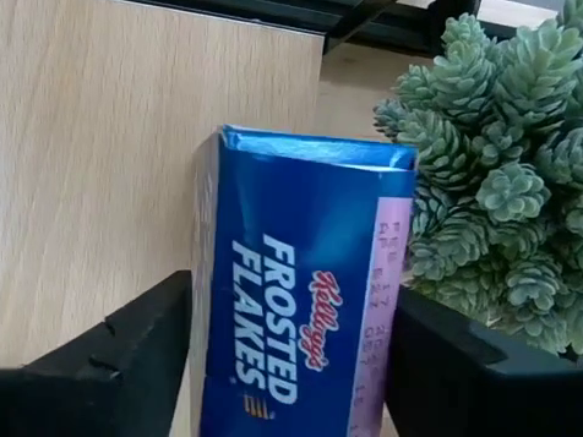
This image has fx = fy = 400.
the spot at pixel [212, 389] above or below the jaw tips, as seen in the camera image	below
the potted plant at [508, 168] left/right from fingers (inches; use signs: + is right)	3.1
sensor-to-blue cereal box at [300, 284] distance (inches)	2.8
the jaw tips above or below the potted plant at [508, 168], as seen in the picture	below
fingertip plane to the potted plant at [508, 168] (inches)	1.3
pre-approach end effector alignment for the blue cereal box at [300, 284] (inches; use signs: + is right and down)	[0.0, -0.8]
